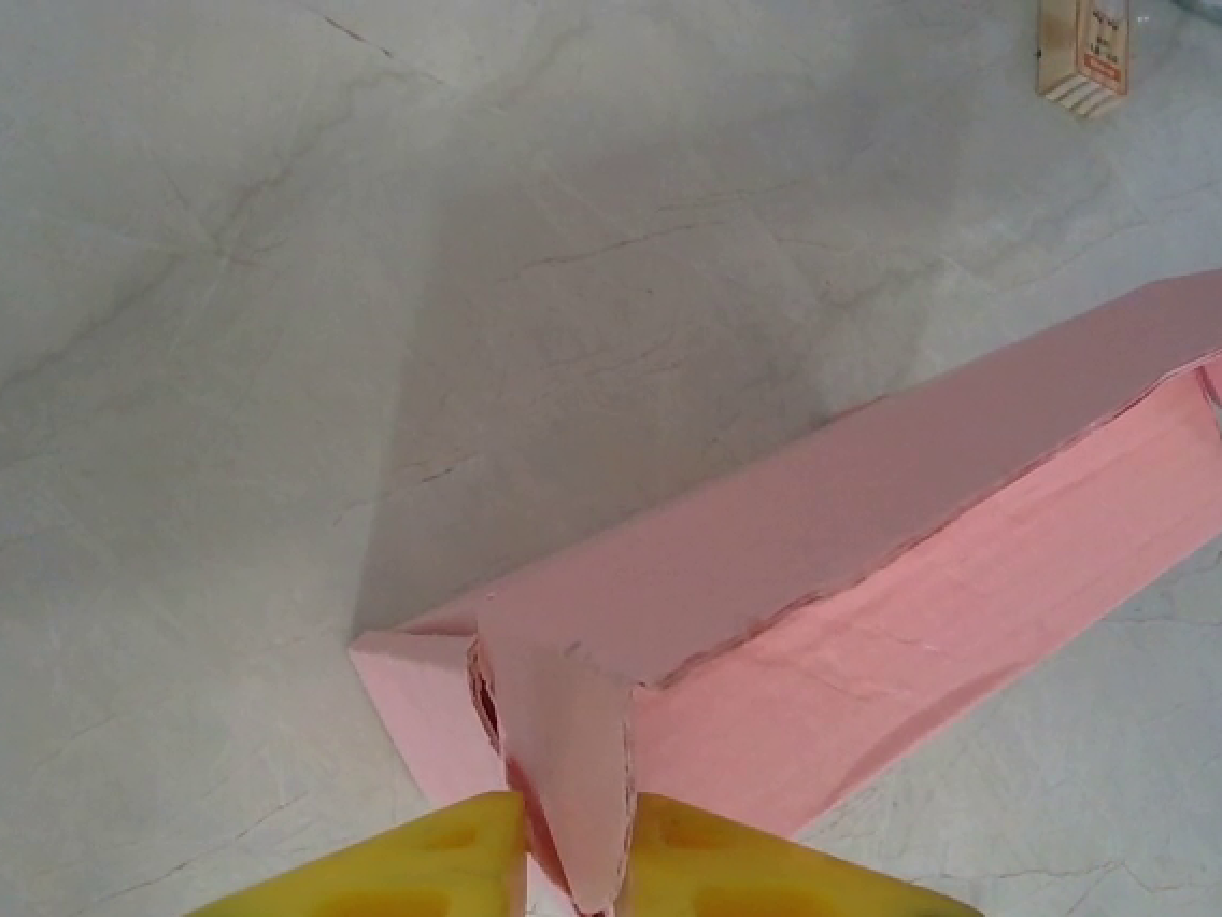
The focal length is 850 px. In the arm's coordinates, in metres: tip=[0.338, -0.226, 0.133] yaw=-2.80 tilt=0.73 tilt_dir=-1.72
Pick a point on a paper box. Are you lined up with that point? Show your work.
Paper box: pixel (833, 584)
Spot straight below the gripper: (548, 829)
Offset right in the image ≈ 0.030 m
Offset up in the image ≈ 0.028 m
Image right, in the arm's axes = (cos(yaw), sin(yaw)) = (cos(-2.80), sin(-2.80)) = (-0.942, -0.335)
Image up, in the arm's axes = (-sin(yaw), cos(yaw)) = (0.335, -0.942)
Move = offset right × image right + offset up × image up = 0.030 × (-0.942, -0.335) + 0.028 × (0.335, -0.942) = (-0.019, -0.036) m
Goal = tip + move = (0.338, -0.226) + (-0.019, -0.036) = (0.319, -0.262) m
Length of the move = √((-0.019)² + (-0.036)²) = 0.041 m
Lined up (within 0.02 m)? 0.041 ≥ 0.02, so no
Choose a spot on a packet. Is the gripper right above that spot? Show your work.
Packet: pixel (1085, 48)
Spot straight below the gripper: (548, 829)
Offset right in the image ≈ 0.237 m
Offset up in the image ≈ 0.234 m
Image right, in the arm's axes = (cos(yaw), sin(yaw)) = (cos(-2.80), sin(-2.80)) = (-0.942, -0.335)
Image up, in the arm's axes = (-sin(yaw), cos(yaw)) = (0.335, -0.942)
Move = offset right × image right + offset up × image up = 0.237 × (-0.942, -0.335) + 0.234 × (0.335, -0.942) = (-0.145, -0.300) m
Goal = tip + move = (0.338, -0.226) + (-0.145, -0.300) = (0.193, -0.526) m
Length of the move = √((-0.145)² + (-0.300)²) = 0.333 m
Lined up (within 0.02 m)? 0.333 ≥ 0.02, so no
